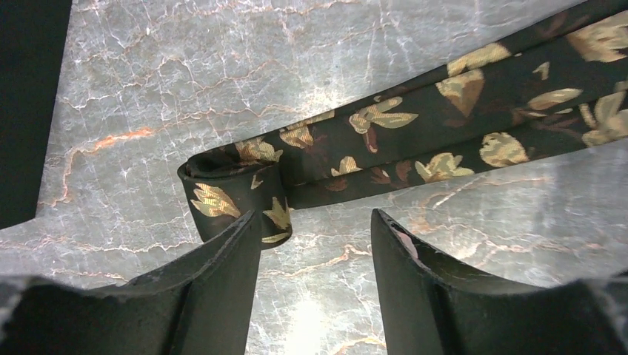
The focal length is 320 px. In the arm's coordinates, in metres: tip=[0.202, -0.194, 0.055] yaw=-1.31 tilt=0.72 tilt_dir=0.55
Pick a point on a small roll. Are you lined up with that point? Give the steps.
Small roll: pixel (232, 188)
Going straight down, the gripper lands at: (331, 197)
Error right in the picture ≈ -0.040 m
Error up in the picture ≈ 0.013 m
Picture right, in the arm's axes = (cos(yaw), sin(yaw)) = (cos(-1.31), sin(-1.31)) = (0.258, -0.966)
Picture up, in the arm's axes = (-sin(yaw), cos(yaw)) = (0.966, 0.258)
Move = error right * picture right + error up * picture up = -0.040 * (0.258, -0.966) + 0.013 * (0.966, 0.258) = (0.002, 0.042) m
Target = tip + move = (0.202, -0.194) + (0.002, 0.042) = (0.204, -0.152) m
Distance to move = sqrt(0.002^2 + 0.042^2) = 0.042 m
Lined up (within 0.02 m)? 0.042 >= 0.02, so no
